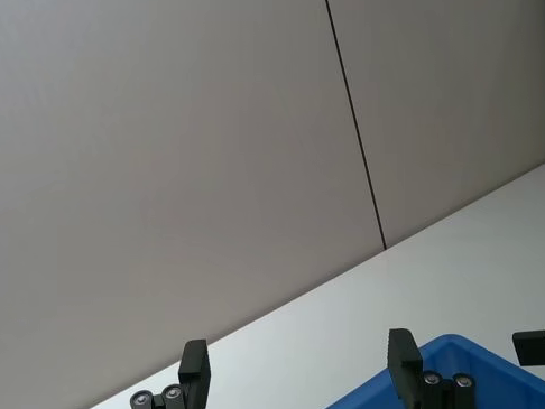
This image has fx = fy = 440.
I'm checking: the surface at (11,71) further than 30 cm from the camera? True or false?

True

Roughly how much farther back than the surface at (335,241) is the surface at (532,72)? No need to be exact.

10 cm

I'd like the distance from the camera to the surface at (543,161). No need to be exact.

76 cm

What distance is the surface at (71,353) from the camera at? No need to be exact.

47 cm

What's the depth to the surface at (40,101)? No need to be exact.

43 cm

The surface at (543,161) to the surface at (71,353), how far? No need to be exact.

78 cm

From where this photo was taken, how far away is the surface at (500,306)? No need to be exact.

47 cm

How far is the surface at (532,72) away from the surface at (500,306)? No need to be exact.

44 cm

